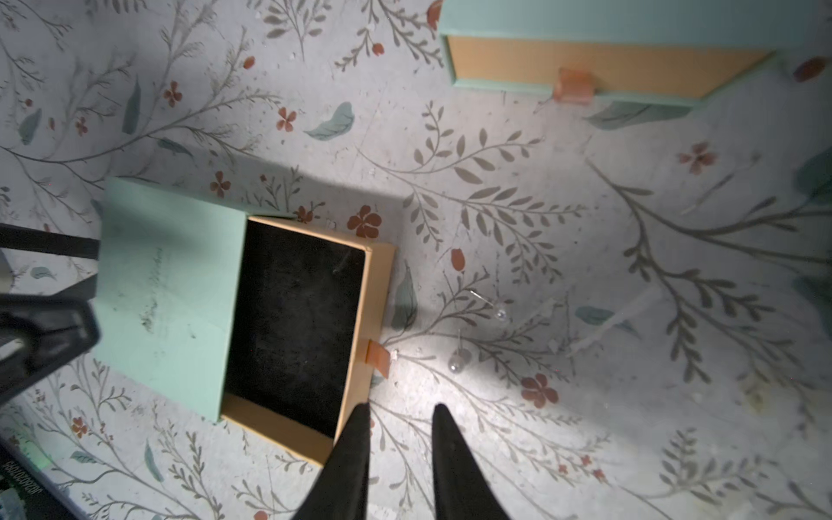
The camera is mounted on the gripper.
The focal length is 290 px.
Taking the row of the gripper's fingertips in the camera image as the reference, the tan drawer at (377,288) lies above it.
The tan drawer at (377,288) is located 4.9 centimetres from the end effector's fingertips.
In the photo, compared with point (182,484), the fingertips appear higher.
